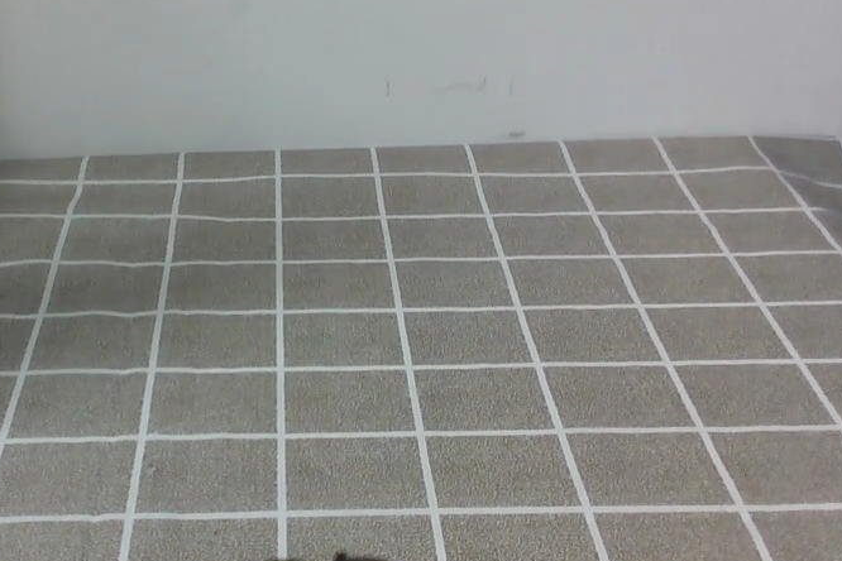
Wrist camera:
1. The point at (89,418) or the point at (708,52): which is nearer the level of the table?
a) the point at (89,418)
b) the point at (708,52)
a
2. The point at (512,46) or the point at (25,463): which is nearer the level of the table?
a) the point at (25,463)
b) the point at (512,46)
a
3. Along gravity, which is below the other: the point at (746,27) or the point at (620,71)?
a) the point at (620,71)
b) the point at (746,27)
a
